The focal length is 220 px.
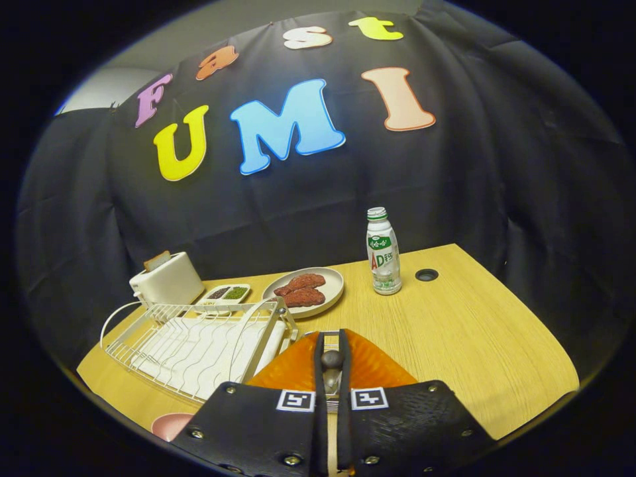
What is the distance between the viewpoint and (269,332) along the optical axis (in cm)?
26.7

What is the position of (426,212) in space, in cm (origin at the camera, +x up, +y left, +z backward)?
(8.4, -30.0, -54.5)

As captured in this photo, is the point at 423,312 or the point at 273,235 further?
the point at 273,235

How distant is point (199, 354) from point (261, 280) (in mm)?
337

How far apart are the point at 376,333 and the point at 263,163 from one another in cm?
56.2

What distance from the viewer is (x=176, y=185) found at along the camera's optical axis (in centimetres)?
64.5

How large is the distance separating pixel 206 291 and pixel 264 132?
0.59 m

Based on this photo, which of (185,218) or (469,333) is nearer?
(469,333)

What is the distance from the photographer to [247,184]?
1.992ft

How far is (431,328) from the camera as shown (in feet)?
0.88

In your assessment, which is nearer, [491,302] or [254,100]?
[491,302]

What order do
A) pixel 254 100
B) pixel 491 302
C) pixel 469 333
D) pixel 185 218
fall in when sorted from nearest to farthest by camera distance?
1. pixel 469 333
2. pixel 491 302
3. pixel 254 100
4. pixel 185 218

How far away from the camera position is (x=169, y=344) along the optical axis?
1.114 ft

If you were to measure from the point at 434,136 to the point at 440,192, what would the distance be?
7.36 inches

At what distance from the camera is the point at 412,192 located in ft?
1.75

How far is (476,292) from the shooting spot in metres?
0.31

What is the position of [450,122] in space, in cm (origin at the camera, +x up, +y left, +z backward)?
(38.6, -36.6, -44.5)

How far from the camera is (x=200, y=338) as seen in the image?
0.36 metres

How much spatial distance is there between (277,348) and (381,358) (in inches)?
9.59

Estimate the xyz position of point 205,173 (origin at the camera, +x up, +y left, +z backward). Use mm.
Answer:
(245, 374, -618)

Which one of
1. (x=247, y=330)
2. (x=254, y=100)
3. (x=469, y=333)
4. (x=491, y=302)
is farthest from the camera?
(x=254, y=100)

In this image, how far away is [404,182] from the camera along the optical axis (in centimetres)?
53.1

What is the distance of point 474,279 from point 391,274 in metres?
0.19
